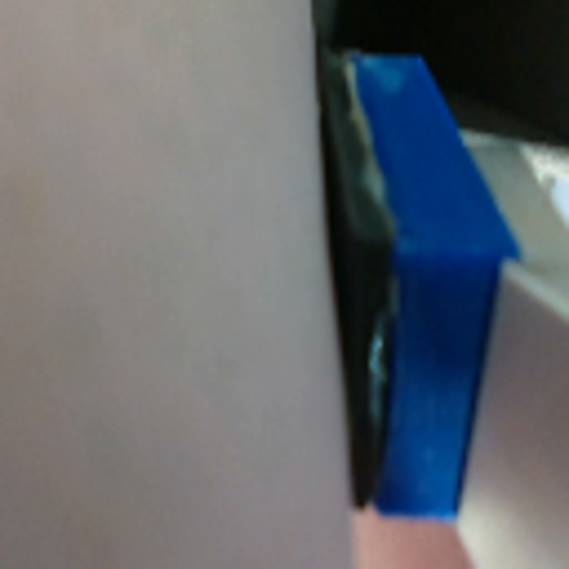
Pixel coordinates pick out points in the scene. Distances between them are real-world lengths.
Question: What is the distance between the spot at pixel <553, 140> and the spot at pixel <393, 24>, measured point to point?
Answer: 22.6 cm

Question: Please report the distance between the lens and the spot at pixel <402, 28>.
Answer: 60.4 cm

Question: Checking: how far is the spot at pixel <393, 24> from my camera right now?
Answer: 60.1 cm

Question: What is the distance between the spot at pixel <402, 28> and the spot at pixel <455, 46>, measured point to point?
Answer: 6.4 cm

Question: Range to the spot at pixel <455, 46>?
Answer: 61.7 cm

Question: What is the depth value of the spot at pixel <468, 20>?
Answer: 61.3 cm

